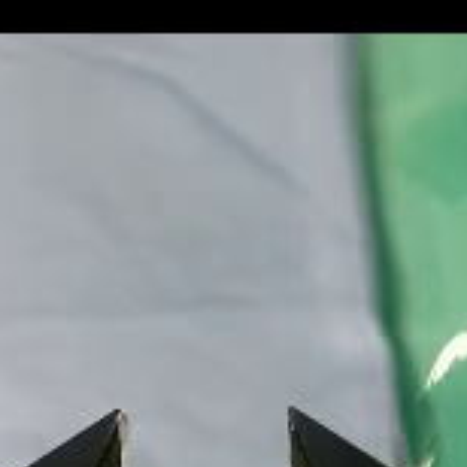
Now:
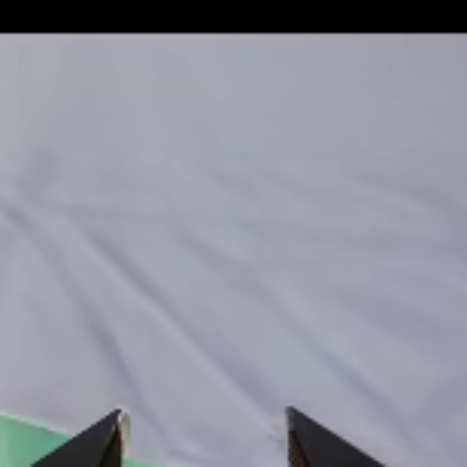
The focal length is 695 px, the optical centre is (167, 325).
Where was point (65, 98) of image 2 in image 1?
out of view
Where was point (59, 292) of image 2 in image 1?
out of view
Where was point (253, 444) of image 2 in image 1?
[78, 363]
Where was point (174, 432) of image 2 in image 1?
[6, 364]
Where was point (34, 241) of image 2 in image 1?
out of view
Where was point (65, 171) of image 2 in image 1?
out of view
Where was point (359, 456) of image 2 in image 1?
on the gripper
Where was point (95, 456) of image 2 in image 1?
on the gripper
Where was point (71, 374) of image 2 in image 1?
out of view
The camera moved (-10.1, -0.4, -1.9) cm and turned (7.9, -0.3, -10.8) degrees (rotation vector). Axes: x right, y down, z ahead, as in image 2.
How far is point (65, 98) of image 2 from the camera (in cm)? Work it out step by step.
Match in image 1: out of view, so can't triangulate
Depth ≈ 39.6 cm
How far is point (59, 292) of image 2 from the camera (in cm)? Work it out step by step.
Match in image 1: out of view, so can't triangulate
Depth ≈ 42.6 cm
